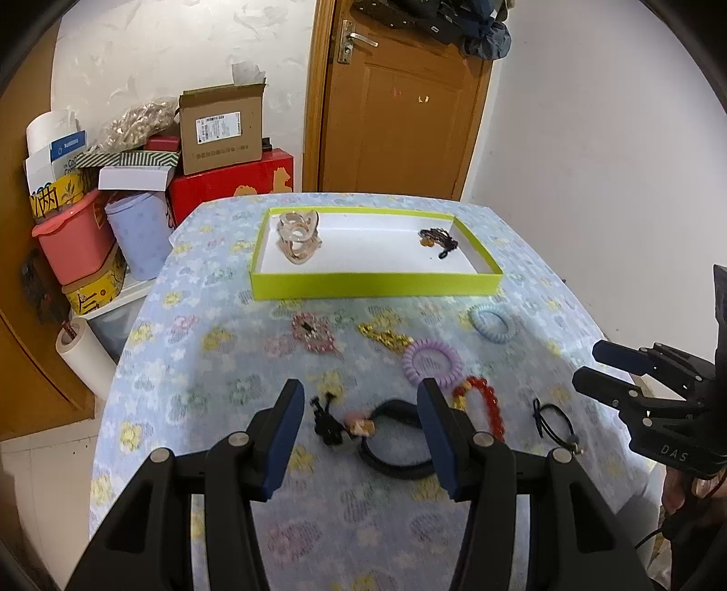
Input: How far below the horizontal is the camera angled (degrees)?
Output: 41
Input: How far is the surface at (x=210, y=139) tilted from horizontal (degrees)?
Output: 89
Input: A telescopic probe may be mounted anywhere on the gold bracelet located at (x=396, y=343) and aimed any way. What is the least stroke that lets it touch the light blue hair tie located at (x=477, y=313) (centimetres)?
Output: 7.5
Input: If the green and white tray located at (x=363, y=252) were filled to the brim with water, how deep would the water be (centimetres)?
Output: 2.9
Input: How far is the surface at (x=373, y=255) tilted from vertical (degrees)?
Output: 89
